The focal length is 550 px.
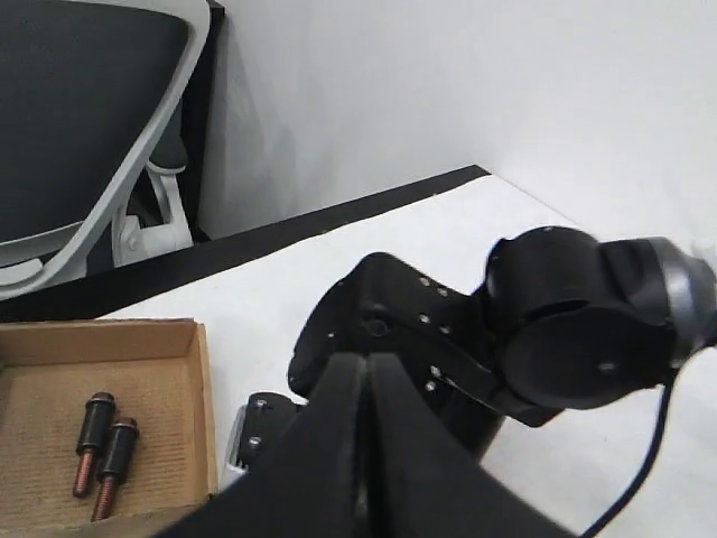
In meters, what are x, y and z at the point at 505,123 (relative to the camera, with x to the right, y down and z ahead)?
(0.228, -0.189, 0.866)

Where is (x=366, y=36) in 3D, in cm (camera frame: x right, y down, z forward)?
(1.4, -38.4, 102.3)

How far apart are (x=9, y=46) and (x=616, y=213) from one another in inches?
30.01

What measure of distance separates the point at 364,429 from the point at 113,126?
0.681 meters

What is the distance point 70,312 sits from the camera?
1.638 ft

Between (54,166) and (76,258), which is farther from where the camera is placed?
(76,258)

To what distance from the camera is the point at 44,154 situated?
0.645 meters

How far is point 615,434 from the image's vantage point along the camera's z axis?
0.517 meters

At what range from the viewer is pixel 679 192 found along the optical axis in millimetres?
713

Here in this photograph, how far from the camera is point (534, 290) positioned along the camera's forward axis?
221 millimetres

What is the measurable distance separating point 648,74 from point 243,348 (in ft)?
1.935

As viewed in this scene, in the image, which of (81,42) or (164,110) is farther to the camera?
(164,110)

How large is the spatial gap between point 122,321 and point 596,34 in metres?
0.664

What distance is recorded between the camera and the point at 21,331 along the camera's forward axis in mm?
419

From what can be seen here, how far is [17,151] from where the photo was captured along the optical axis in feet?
2.053

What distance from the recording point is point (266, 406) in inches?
11.25

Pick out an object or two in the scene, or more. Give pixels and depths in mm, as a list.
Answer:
- box (204, 405): 401 mm

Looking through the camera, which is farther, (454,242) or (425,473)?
(454,242)
